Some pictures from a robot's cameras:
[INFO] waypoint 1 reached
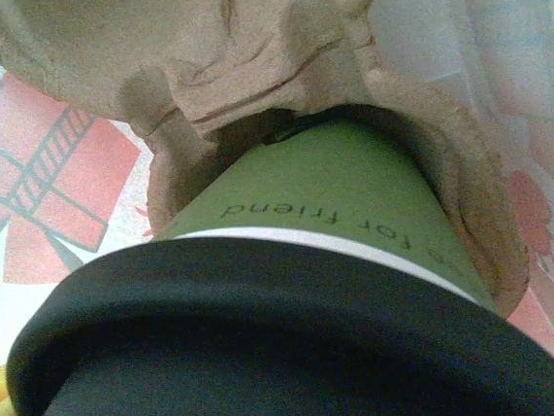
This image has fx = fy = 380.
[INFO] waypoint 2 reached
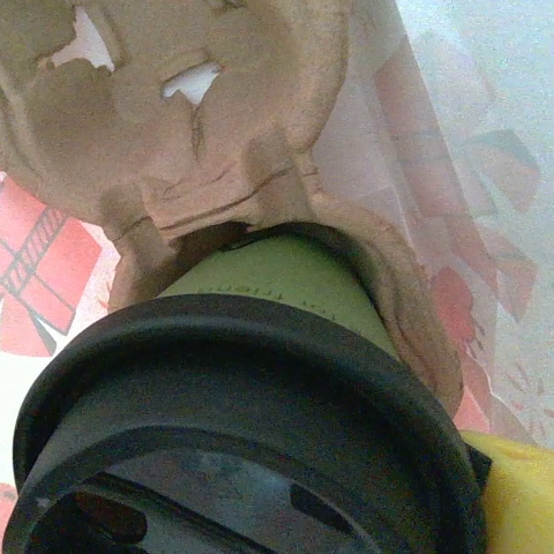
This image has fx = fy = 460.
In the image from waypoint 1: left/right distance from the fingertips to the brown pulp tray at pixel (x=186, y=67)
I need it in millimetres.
About 26 millimetres left.
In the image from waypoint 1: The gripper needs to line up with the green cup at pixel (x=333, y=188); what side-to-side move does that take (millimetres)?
11 millimetres right.
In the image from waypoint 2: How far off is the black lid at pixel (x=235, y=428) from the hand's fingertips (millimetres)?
About 31 millimetres from the black lid at pixel (x=235, y=428).
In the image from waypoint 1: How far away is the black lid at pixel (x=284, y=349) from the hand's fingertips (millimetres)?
47 millimetres from the fingertips.
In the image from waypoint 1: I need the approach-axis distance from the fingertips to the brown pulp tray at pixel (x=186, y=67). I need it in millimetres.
52 millimetres.
